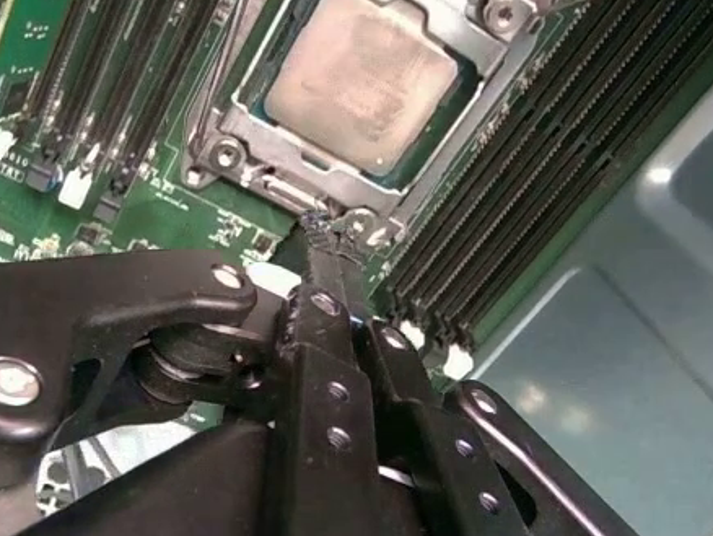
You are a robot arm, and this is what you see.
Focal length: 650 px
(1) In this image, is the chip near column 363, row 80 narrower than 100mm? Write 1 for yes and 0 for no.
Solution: 1
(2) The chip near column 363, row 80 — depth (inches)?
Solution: That's 6.9in.
